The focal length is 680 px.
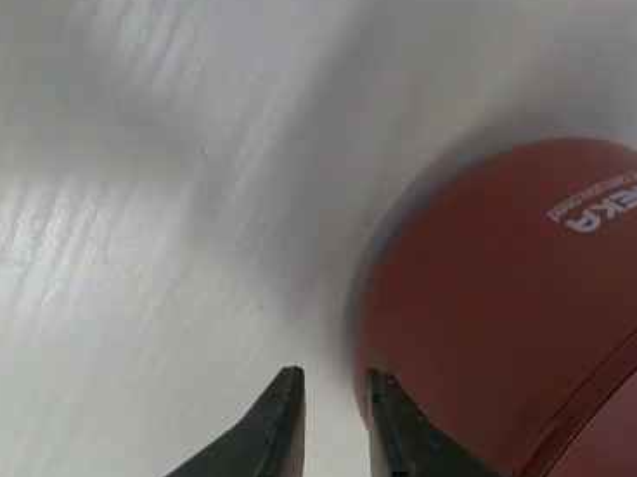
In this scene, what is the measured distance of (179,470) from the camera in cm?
8.8

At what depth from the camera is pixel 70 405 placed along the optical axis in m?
0.200

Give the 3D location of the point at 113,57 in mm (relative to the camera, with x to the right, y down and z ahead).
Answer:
(-47, -41, 162)

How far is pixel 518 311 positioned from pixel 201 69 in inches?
3.94

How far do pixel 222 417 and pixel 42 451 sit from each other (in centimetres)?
5.8

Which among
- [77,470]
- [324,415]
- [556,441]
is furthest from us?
[324,415]

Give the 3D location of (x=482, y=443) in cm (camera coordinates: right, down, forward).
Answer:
(4.0, 5.0, 16.0)

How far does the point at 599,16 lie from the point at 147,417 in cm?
19.5

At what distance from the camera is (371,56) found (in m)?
0.191

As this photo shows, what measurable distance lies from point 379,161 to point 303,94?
0.035m

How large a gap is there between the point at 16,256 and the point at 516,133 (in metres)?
0.158

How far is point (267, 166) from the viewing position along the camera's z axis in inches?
7.58

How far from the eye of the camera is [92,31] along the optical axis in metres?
0.157

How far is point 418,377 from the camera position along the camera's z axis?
0.618 ft

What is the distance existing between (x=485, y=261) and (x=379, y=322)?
4.2 cm

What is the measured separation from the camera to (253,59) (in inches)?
6.95

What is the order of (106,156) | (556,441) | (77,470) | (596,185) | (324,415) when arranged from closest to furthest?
(556,441) → (106,156) → (596,185) → (77,470) → (324,415)

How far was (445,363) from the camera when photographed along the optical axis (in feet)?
0.591

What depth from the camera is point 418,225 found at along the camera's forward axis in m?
0.216

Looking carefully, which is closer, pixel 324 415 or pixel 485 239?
pixel 485 239

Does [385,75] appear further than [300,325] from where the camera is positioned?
No

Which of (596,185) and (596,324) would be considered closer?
(596,324)

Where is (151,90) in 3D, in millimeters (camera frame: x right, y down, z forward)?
(-40, -35, 169)
